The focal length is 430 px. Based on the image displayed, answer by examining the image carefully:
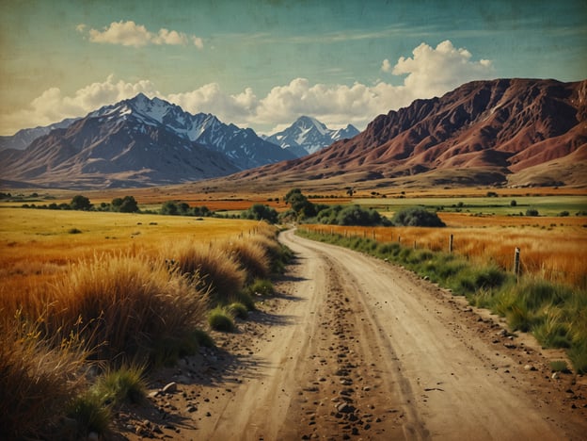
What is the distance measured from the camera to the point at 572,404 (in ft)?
22.1

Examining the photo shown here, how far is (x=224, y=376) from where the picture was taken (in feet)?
27.0

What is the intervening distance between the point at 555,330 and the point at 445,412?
16.6 ft

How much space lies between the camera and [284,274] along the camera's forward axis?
79.3 ft

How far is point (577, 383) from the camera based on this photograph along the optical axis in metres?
7.54

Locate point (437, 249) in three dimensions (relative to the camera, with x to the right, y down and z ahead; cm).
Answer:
(997, 198, 2958)

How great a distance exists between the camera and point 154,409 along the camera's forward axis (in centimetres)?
648

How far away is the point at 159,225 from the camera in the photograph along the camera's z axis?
187 ft

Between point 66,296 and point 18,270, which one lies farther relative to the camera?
point 18,270

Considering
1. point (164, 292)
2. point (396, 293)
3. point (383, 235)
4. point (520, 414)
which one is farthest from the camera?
point (383, 235)

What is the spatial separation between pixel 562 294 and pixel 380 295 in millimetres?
6193

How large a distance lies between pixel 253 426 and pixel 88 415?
7.26 feet

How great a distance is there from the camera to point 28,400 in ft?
15.7

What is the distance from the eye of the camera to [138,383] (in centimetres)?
655

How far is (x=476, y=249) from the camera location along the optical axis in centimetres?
2528

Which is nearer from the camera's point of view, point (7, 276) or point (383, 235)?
point (7, 276)

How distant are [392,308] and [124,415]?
10096 millimetres

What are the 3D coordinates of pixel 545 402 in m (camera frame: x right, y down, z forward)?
(4.02, 2.91, 6.85)

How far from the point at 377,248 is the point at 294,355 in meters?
25.3

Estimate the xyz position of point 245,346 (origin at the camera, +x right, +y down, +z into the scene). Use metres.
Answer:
(-1.15, 3.04, 10.38)

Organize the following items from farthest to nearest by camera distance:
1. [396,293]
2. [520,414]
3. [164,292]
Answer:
1. [396,293]
2. [164,292]
3. [520,414]

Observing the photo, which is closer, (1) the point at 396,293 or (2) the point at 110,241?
(1) the point at 396,293

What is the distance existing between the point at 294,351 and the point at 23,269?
11.2 m
